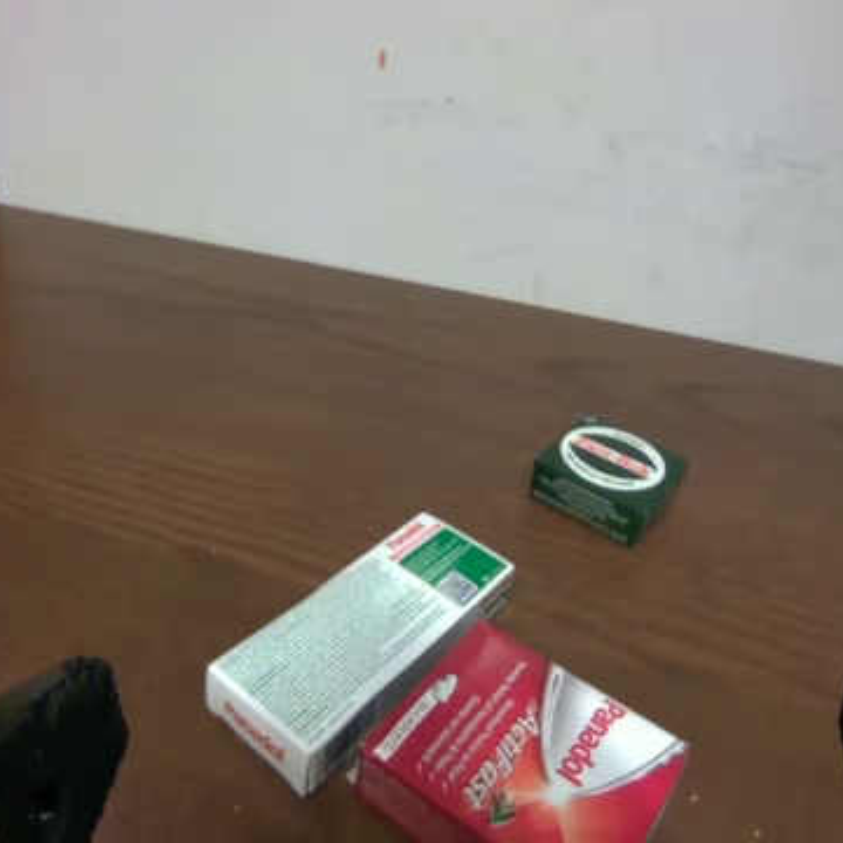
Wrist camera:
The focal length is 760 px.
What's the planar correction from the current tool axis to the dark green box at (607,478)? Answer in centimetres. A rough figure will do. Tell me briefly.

It's 7 cm to the right and 12 cm down.

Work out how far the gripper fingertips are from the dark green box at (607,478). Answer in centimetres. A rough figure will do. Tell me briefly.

30 cm in a straight line.

